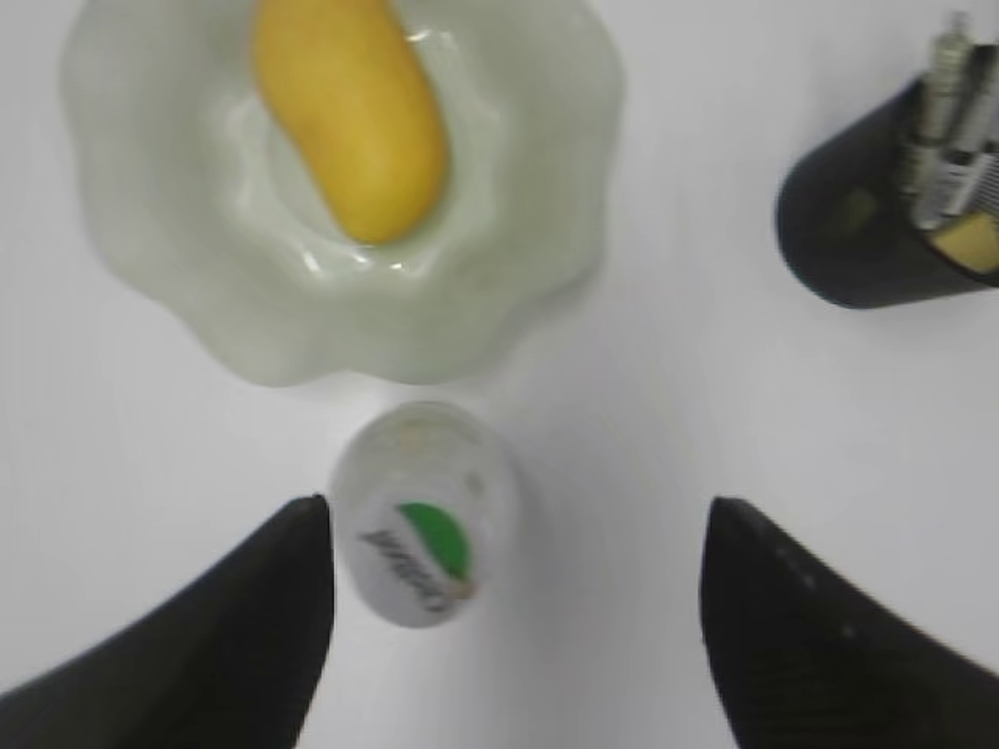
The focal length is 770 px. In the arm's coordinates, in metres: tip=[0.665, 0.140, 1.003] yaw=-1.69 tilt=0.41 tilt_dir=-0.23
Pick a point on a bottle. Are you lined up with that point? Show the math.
Bottle: pixel (425, 495)
Spot straight below the gripper: (498, 509)
Gap right in the image: about -0.018 m
Gap up in the image: about 0.004 m
Image right, in the arm's axes = (cos(yaw), sin(yaw)) = (cos(-1.69), sin(-1.69)) = (-0.119, -0.993)
Image up, in the arm's axes = (-sin(yaw), cos(yaw)) = (0.993, -0.119)
Move = gap right * image right + gap up * image up = -0.018 * (-0.119, -0.993) + 0.004 * (0.993, -0.119) = (0.006, 0.017) m
Target = tip + move = (0.665, 0.140) + (0.006, 0.017) = (0.671, 0.157) m
Length of the move = sqrt(0.006^2 + 0.017^2) = 0.018 m
Lined up (within 0.02 m)? 0.018 < 0.02, so yes
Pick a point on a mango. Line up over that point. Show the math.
Mango: pixel (341, 78)
Spot straight below the gripper: (498, 509)
Gap right in the image: about -0.056 m
Gap up in the image: about 0.143 m
Image right, in the arm's axes = (cos(yaw), sin(yaw)) = (cos(-1.69), sin(-1.69)) = (-0.119, -0.993)
Image up, in the arm's axes = (-sin(yaw), cos(yaw)) = (0.993, -0.119)
Move = gap right * image right + gap up * image up = -0.056 * (-0.119, -0.993) + 0.143 * (0.993, -0.119) = (0.149, 0.039) m
Target = tip + move = (0.665, 0.140) + (0.149, 0.039) = (0.814, 0.179) m
Length of the move = sqrt(0.149^2 + 0.039^2) = 0.154 m
Lined up before moving (within 0.02 m)? 0.154 >= 0.02, so no
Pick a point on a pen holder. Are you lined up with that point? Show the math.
Pen holder: pixel (851, 245)
Spot straight below the gripper: (498, 509)
Gap right in the image: about 0.142 m
Gap up in the image: about 0.084 m
Image right, in the arm's axes = (cos(yaw), sin(yaw)) = (cos(-1.69), sin(-1.69)) = (-0.119, -0.993)
Image up, in the arm's axes = (-sin(yaw), cos(yaw)) = (0.993, -0.119)
Move = gap right * image right + gap up * image up = 0.142 * (-0.119, -0.993) + 0.084 * (0.993, -0.119) = (0.067, -0.151) m
Target = tip + move = (0.665, 0.140) + (0.067, -0.151) = (0.732, -0.011) m
Length of the move = sqrt(0.067^2 + (-0.151)^2) = 0.165 m
Lined up (within 0.02 m)? 0.165 >= 0.02, so no
